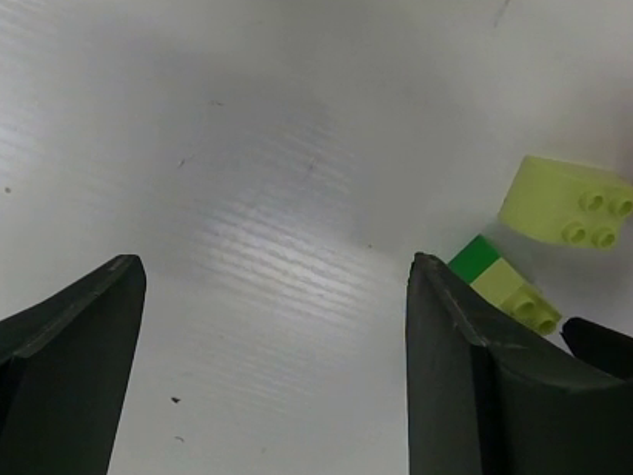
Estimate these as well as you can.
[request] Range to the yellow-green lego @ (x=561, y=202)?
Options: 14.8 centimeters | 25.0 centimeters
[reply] 25.0 centimeters
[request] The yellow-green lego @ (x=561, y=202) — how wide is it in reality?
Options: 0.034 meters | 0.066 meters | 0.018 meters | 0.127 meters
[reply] 0.034 meters
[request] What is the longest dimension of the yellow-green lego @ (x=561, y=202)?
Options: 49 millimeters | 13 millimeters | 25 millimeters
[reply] 49 millimeters
